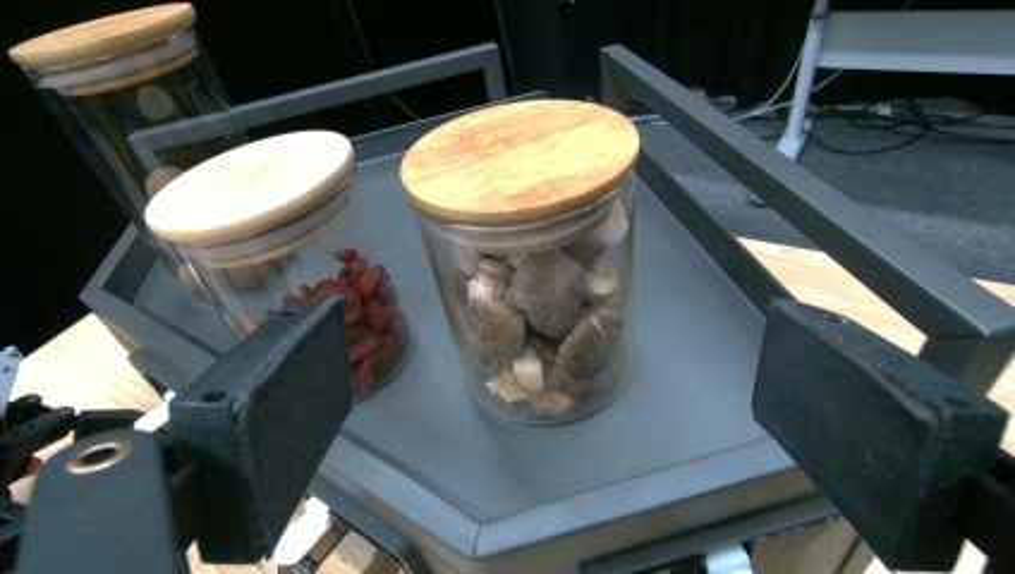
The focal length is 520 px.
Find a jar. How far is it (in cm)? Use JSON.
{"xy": [515, 175], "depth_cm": 13.5}
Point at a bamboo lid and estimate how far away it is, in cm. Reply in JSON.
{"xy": [99, 39], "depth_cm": 18.8}
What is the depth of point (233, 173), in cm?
17.4
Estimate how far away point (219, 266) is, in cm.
15.9
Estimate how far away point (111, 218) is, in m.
0.931
